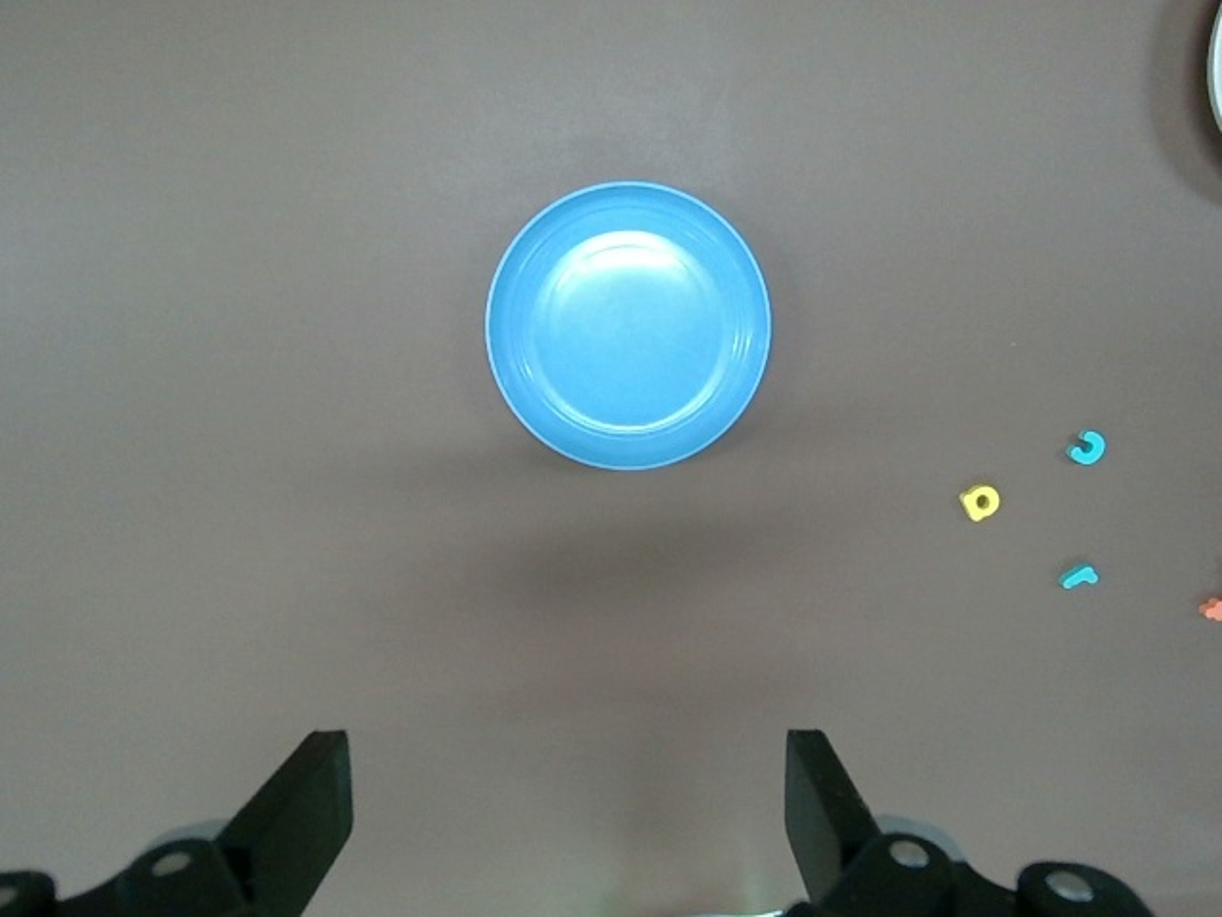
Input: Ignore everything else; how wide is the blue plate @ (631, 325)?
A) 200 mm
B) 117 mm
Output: A)
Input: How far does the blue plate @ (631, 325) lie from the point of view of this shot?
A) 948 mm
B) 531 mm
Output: B)
